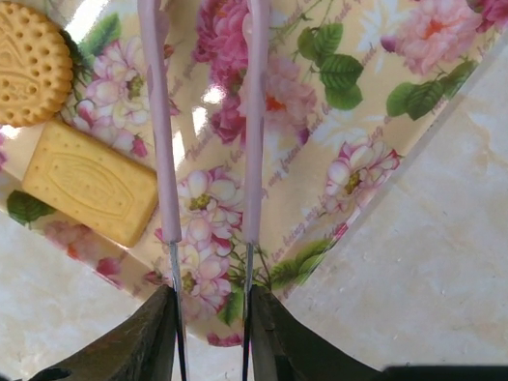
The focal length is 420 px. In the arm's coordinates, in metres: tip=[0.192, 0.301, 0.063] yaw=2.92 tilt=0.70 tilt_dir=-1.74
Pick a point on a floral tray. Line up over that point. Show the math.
Floral tray: pixel (373, 58)
Spot straight below the gripper: (222, 262)
Gap right in the image: about 0.061 m
Gap up in the image: about 0.088 m
Image right, in the arm's axes = (cos(yaw), sin(yaw)) = (cos(2.92), sin(2.92)) = (-0.976, 0.220)
Image up, in the arm's axes = (-sin(yaw), cos(yaw)) = (-0.220, -0.976)
Move = gap right * image right + gap up * image up = 0.061 * (-0.976, 0.220) + 0.088 * (-0.220, -0.976) = (-0.079, -0.072) m
Goal = tip + move = (0.192, 0.301) + (-0.079, -0.072) = (0.113, 0.229) m
Length of the move = sqrt((-0.079)^2 + (-0.072)^2) = 0.107 m
Lined up before moving (within 0.02 m)? 0.107 >= 0.02, so no
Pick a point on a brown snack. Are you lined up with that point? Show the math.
Brown snack: pixel (12, 63)
Spot straight below the gripper: (222, 262)
Gap right in the image: about -0.085 m
Gap up in the image: about 0.084 m
Image right, in the arm's axes = (cos(yaw), sin(yaw)) = (cos(2.92), sin(2.92)) = (-0.976, 0.220)
Image up, in the arm's axes = (-sin(yaw), cos(yaw)) = (-0.220, -0.976)
Move = gap right * image right + gap up * image up = -0.085 * (-0.976, 0.220) + 0.084 * (-0.220, -0.976) = (0.064, -0.101) m
Goal = tip + move = (0.192, 0.301) + (0.064, -0.101) = (0.256, 0.200) m
Length of the move = sqrt(0.064^2 + (-0.101)^2) = 0.120 m
Lined up (within 0.02 m)? 0.120 >= 0.02, so no
